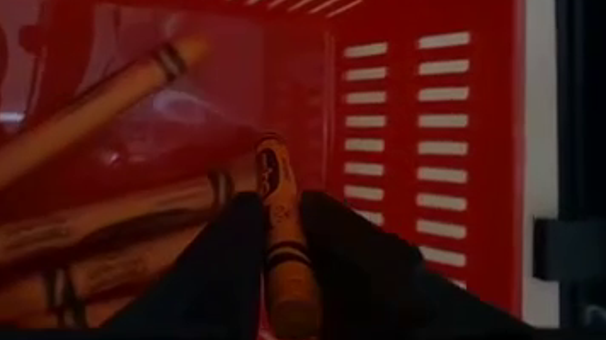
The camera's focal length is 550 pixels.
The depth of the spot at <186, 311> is 0.061 m.
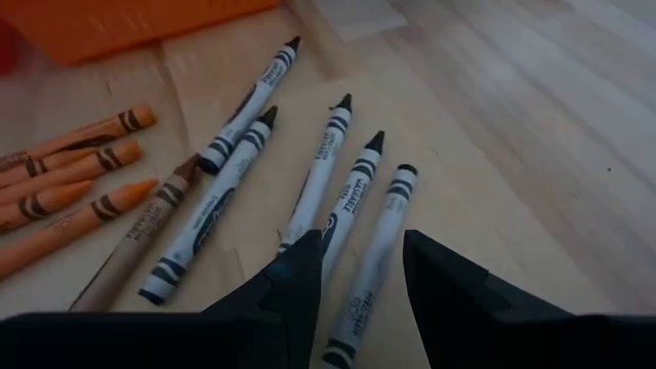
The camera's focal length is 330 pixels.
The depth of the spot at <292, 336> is 0.064 m.
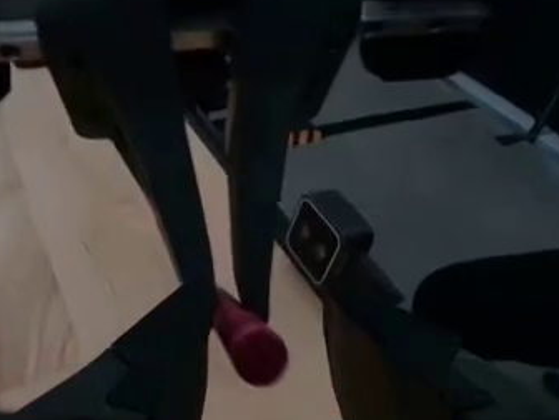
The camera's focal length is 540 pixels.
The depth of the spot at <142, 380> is 0.063 m.
